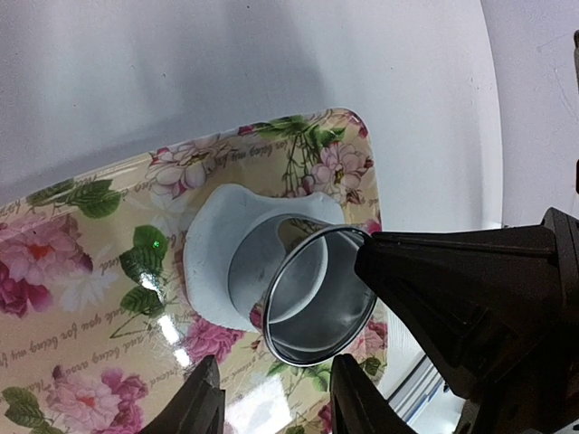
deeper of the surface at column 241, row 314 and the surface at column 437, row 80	The surface at column 437, row 80.
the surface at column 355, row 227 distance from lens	12 cm.
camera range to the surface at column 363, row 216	18 cm.
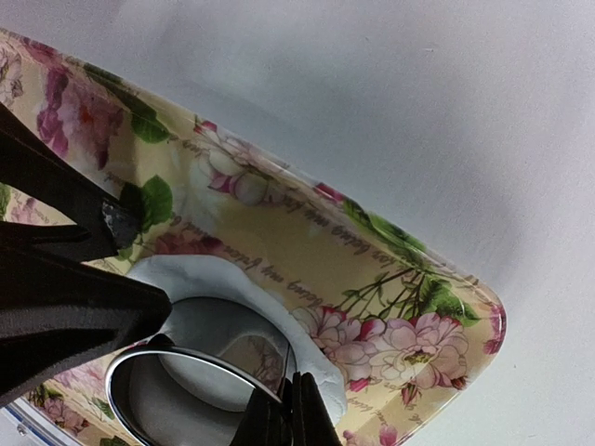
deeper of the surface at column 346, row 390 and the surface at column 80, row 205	The surface at column 346, row 390.
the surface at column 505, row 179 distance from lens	8 cm.
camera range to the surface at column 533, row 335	10 cm.
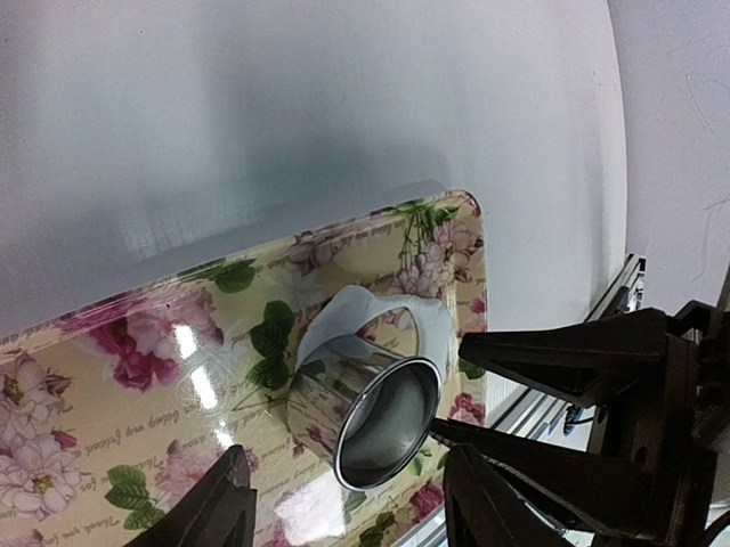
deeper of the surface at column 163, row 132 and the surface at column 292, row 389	The surface at column 292, row 389.
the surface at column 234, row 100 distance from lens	13 cm.
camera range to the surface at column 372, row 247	18 cm.
